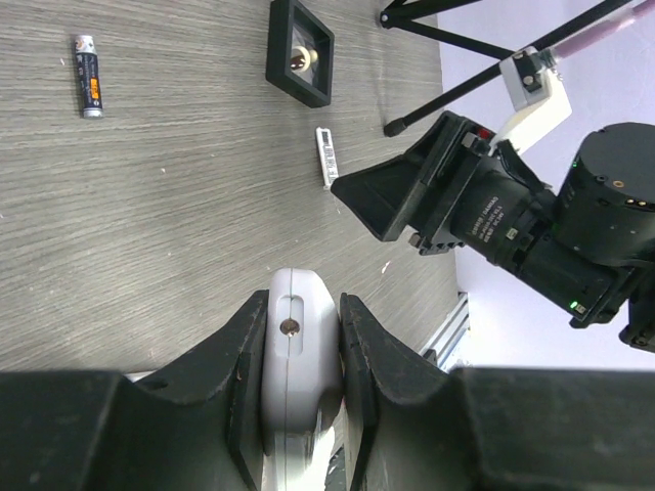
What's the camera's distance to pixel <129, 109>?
25.5 centimetres
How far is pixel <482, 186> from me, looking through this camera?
30.3 centimetres
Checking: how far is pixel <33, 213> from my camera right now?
21.0 centimetres
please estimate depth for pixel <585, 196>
23.0 centimetres
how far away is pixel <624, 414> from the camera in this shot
3.3 centimetres
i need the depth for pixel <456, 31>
71.8 centimetres
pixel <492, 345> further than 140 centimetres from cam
nope
